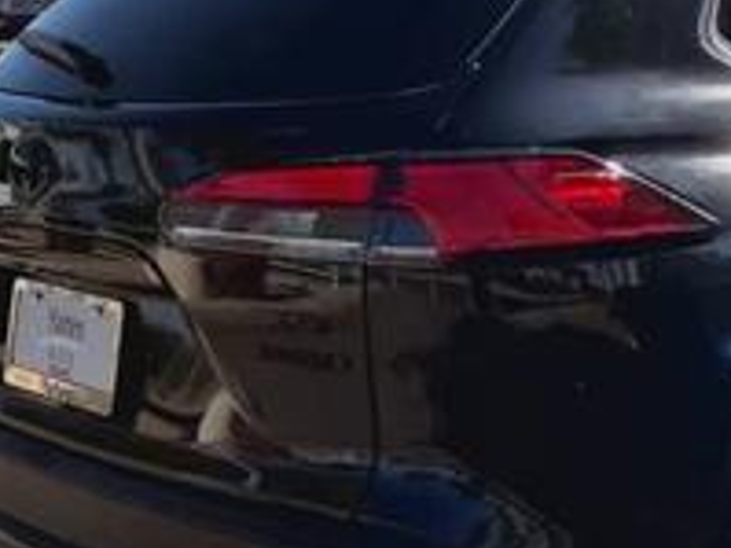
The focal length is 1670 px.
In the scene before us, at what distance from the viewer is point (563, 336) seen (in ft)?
7.94

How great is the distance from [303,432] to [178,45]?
0.77 m

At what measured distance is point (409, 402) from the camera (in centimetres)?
242

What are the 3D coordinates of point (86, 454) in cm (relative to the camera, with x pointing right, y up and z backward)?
(-46, -30, -290)

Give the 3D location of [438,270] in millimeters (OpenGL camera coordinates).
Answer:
(105, 5, -2381)

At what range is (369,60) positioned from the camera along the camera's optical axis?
2.60m

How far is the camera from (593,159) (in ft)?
8.13

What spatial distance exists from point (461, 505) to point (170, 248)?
0.61m

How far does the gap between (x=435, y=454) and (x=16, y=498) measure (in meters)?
0.93

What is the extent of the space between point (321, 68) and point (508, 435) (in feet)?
2.15

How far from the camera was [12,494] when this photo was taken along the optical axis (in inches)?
120

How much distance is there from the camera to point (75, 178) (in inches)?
111

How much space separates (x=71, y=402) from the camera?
116 inches

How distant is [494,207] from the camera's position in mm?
2407

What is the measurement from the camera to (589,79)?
2.56 meters

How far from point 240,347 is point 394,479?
12.6 inches

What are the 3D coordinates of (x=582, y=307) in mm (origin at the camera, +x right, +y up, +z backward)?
(316, -48, -2426)

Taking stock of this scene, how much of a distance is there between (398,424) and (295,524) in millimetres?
226
